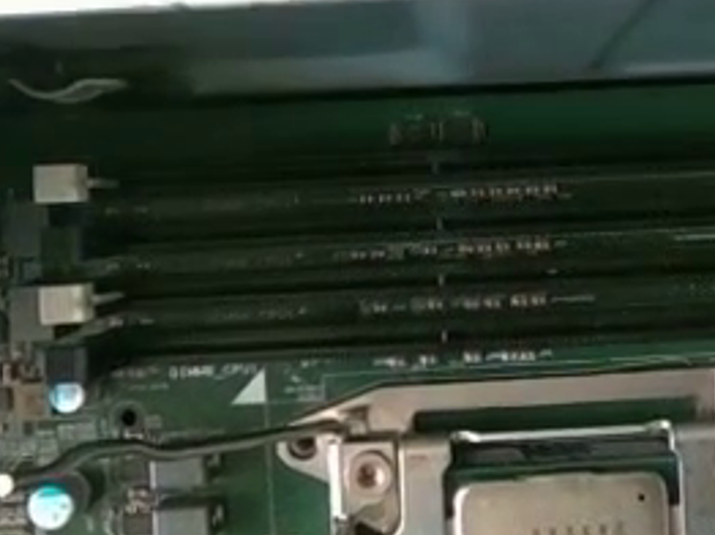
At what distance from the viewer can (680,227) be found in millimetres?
193

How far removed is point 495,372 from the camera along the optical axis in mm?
200

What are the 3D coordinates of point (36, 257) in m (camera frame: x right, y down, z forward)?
(-0.058, -0.002, 0.210)

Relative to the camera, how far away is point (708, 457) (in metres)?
0.19

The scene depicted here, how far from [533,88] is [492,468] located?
0.07m

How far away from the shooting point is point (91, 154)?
207 mm

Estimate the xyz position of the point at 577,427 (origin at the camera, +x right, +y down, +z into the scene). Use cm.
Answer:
(4.1, 2.9, 19.8)

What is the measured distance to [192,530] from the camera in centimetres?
20.2

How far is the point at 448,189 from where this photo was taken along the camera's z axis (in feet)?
0.65

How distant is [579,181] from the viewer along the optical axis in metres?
0.20

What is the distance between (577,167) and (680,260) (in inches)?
1.01

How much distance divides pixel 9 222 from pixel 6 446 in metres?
0.04

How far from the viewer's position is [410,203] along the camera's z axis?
0.20 metres

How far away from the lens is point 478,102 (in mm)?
197

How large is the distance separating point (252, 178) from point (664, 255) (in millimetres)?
77

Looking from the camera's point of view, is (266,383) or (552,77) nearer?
(552,77)

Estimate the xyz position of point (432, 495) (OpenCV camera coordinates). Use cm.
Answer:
(1.4, 4.1, 19.6)

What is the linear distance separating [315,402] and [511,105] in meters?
0.07
